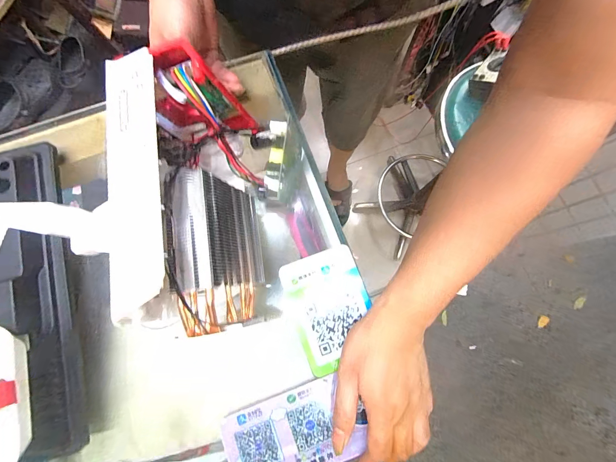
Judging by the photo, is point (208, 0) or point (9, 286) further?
point (208, 0)

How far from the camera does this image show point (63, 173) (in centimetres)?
37.8

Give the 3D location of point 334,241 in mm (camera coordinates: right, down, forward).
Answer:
(32, 12, 359)

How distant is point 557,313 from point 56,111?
7.018 ft

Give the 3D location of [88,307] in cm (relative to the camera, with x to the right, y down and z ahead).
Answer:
(-25.2, 8.8, 34.2)

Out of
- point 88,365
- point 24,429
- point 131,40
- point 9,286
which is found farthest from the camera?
point 131,40

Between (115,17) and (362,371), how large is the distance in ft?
4.09

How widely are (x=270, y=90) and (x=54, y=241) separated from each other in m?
0.32

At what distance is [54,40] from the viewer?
1.03 m

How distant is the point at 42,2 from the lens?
38.97 inches

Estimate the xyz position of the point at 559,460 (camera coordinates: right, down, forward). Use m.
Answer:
(1.086, 0.991, 1.281)

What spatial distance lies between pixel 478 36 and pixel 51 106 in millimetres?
1385

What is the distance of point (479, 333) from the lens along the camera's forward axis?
51.20 inches

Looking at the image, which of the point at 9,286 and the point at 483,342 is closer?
the point at 9,286

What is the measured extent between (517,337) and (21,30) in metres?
2.17

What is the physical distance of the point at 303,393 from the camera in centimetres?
32.2

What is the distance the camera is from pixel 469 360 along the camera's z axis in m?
1.27

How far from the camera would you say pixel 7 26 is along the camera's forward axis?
2.991ft

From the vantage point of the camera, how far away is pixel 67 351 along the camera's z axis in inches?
12.61

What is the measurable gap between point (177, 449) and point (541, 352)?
1.52 m

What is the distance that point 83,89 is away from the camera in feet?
3.35

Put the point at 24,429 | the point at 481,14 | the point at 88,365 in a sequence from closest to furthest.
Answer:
the point at 24,429 < the point at 88,365 < the point at 481,14

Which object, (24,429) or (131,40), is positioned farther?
(131,40)
